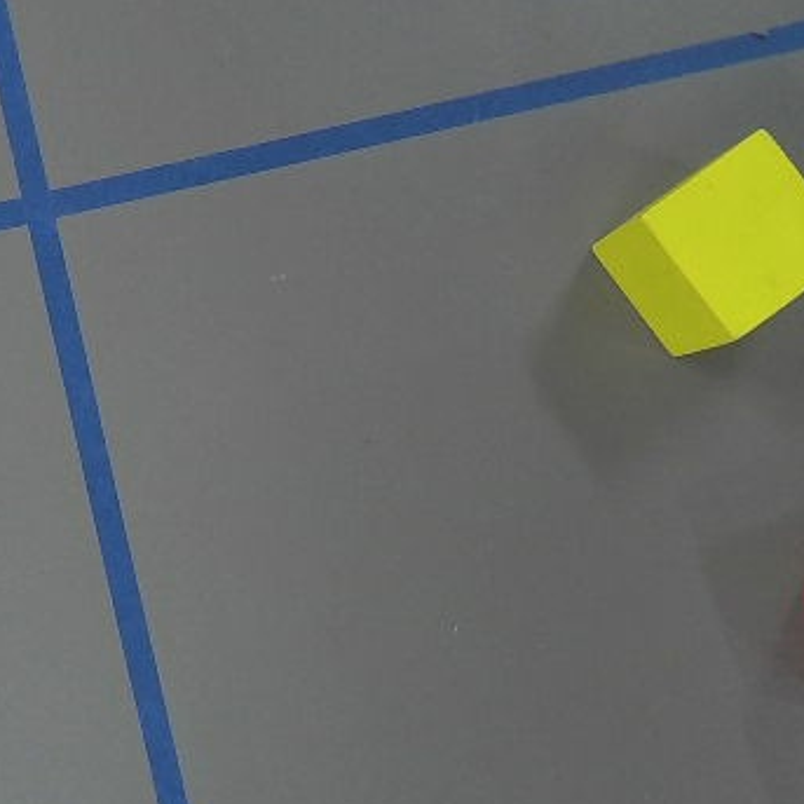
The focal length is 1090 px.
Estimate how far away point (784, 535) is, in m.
0.387
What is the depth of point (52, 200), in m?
0.389
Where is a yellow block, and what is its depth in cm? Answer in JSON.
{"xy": [744, 235], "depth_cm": 34.1}
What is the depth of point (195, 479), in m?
0.385
